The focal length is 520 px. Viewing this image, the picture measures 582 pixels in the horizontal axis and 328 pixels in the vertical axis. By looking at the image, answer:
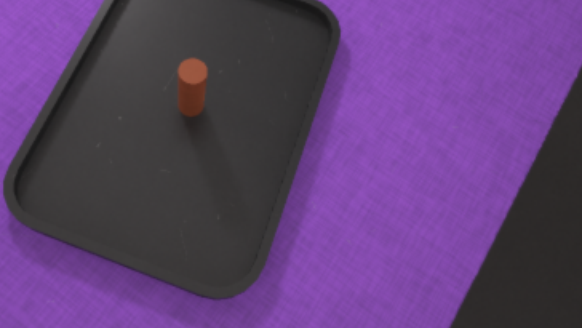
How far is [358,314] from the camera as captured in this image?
1.247 feet

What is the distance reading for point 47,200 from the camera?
0.356m

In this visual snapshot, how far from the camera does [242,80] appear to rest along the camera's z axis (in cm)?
42.1

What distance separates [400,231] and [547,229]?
3.271ft

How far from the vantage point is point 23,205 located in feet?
1.153

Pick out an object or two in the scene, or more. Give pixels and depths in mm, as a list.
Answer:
- tray (160, 160): 384 mm
- cylinder (191, 87): 357 mm

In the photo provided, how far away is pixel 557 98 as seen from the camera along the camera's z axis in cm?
48.0

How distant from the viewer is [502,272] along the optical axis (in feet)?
3.975

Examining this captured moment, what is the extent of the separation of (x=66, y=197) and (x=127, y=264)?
6.9cm

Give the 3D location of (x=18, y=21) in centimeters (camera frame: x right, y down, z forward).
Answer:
(-22.5, -11.7, 40.1)

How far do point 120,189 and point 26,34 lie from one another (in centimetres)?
15.7

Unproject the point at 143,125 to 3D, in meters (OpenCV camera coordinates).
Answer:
(-0.115, -0.030, 0.390)

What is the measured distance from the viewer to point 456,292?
1.316ft

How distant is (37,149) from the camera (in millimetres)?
367
